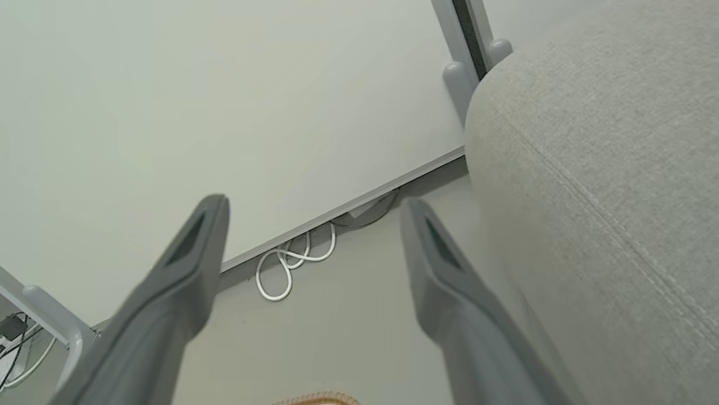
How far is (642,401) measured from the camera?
0.245 m

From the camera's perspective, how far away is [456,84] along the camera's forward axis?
0.761 metres

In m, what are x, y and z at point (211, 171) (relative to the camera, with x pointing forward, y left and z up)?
(0.768, 0.273, 0.057)

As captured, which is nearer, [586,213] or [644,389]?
[644,389]

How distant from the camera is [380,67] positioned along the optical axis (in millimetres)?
721

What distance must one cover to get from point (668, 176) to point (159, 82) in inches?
26.39

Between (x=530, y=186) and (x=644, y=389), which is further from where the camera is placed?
(x=530, y=186)

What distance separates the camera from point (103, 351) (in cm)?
6.4

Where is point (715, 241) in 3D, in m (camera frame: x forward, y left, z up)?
(0.218, -0.171, -0.019)

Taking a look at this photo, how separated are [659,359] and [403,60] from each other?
594mm

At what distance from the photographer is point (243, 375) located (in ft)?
2.451

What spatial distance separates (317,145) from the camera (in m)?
0.779

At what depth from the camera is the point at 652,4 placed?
377 millimetres

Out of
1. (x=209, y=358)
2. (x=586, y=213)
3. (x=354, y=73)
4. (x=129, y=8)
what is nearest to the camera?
(x=586, y=213)

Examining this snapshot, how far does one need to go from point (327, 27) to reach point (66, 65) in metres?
0.416

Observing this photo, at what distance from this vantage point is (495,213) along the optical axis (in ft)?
1.486

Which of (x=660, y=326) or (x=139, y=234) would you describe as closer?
(x=660, y=326)

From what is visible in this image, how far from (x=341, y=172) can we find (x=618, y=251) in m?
0.597

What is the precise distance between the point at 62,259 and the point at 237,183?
0.404m

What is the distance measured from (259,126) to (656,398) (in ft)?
2.122

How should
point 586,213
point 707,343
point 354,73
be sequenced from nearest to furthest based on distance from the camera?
point 707,343, point 586,213, point 354,73

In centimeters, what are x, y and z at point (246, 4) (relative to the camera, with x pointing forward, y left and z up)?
(62.8, 17.3, 30.0)

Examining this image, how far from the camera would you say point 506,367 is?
68 mm
